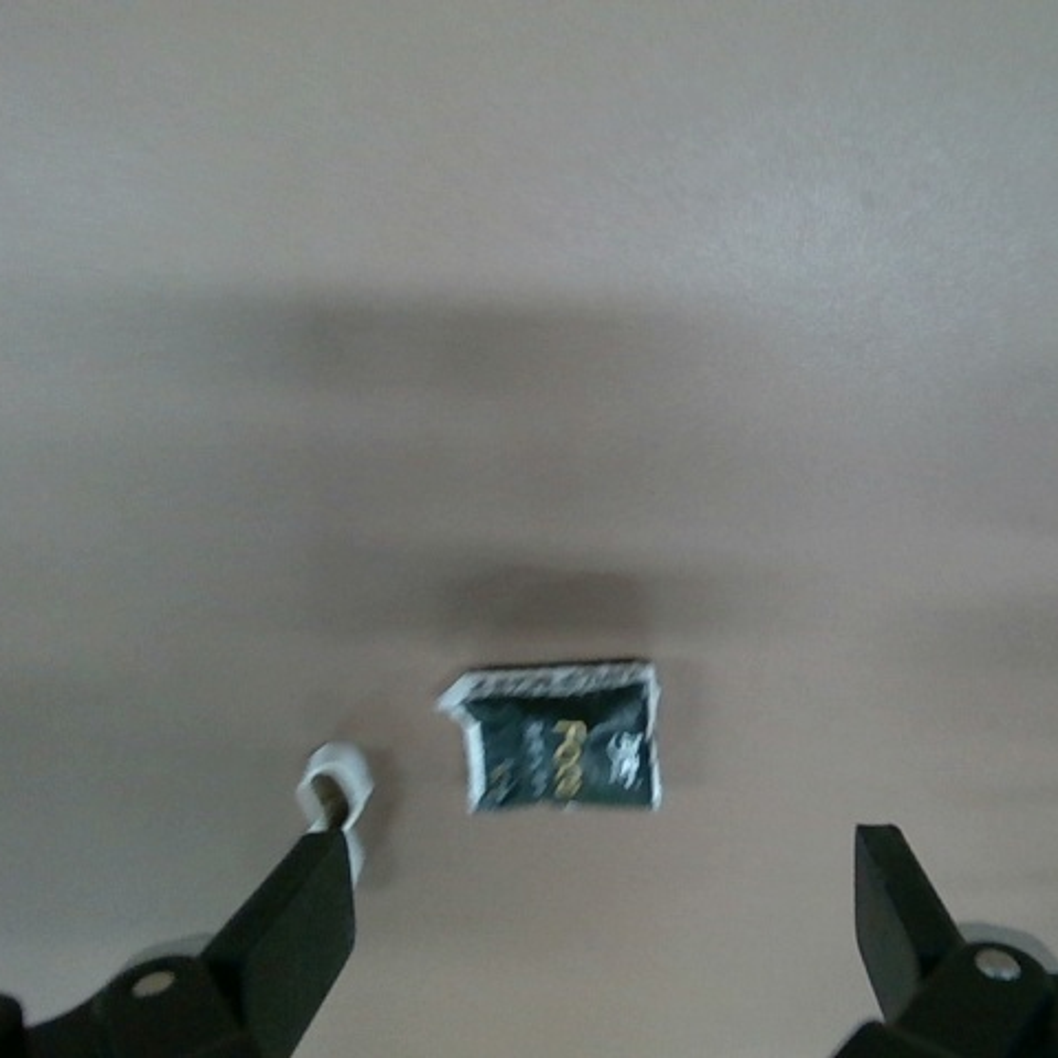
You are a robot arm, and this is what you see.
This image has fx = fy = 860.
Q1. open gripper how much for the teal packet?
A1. 6.9 centimetres

